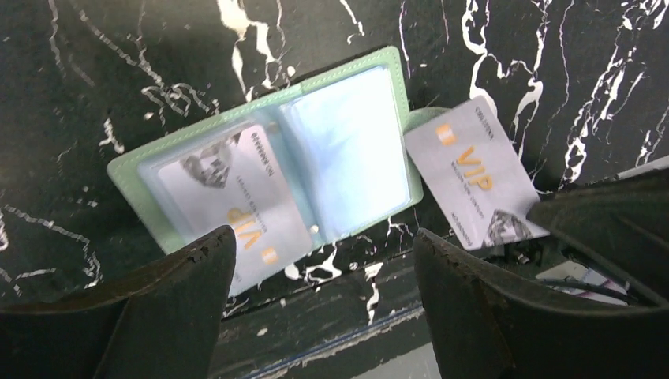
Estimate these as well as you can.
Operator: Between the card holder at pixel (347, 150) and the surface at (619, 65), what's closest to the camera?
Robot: the card holder at pixel (347, 150)
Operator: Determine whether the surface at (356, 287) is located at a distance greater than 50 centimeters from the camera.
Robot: no
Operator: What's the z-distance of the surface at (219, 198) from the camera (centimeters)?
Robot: around 17.4 centimeters
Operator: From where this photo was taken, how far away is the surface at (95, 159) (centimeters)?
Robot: around 15.9 centimeters
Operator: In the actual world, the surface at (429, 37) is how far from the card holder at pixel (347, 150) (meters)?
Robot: around 0.079 meters
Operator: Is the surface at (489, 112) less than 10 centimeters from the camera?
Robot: no
